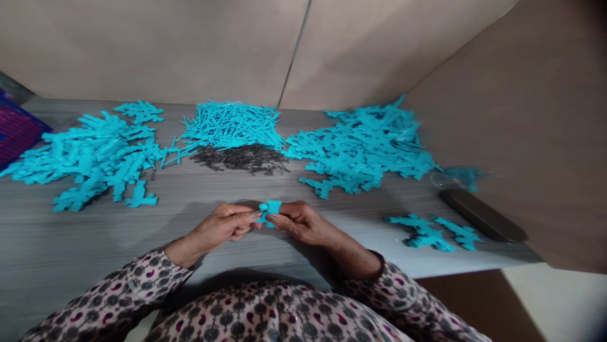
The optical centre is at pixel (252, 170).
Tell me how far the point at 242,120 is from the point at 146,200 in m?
0.359

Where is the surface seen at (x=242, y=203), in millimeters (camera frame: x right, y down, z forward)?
(-21, 92, 315)

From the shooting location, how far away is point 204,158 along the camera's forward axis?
1.247 ft

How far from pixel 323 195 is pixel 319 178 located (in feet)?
0.189

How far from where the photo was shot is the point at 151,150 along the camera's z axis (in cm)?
37.5

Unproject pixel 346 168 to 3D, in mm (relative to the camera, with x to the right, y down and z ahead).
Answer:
(226, -8, 358)

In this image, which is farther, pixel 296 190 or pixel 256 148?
pixel 256 148

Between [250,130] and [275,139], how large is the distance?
0.256ft

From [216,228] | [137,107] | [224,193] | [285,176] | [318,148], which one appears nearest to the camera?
[216,228]

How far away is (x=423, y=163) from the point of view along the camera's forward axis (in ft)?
1.331

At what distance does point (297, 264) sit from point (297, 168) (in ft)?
0.852

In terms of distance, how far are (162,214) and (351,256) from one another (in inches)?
13.06

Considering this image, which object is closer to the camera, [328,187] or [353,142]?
[328,187]

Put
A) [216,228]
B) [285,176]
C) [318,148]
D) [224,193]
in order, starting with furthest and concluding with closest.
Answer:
[318,148], [285,176], [224,193], [216,228]

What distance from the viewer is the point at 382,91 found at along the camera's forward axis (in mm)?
486

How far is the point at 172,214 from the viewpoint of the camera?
11.62 inches

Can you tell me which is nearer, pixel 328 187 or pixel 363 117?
pixel 328 187

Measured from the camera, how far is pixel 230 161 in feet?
1.244

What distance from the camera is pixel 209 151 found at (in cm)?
39.4

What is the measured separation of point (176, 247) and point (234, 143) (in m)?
0.317

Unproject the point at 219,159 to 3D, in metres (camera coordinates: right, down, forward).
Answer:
(-0.087, -0.040, 0.382)

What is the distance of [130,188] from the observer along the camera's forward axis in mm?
324

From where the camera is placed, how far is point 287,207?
0.220 metres
